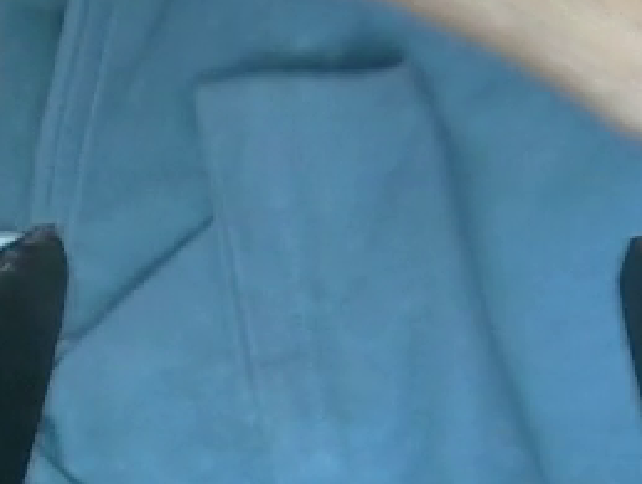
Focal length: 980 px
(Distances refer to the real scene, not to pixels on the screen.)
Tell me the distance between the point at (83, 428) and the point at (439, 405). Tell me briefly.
Close to 9.2 centimetres.

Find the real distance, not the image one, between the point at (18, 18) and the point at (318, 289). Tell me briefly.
Approximately 10.0 centimetres.

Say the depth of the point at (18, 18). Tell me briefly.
It's 23.9 centimetres away.

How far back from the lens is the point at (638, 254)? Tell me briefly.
14.6 centimetres from the camera.

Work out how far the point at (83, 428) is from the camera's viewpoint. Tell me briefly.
25.9 centimetres from the camera.

